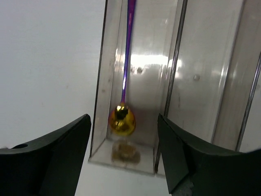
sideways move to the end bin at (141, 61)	right by 2 cm
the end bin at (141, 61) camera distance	23 cm
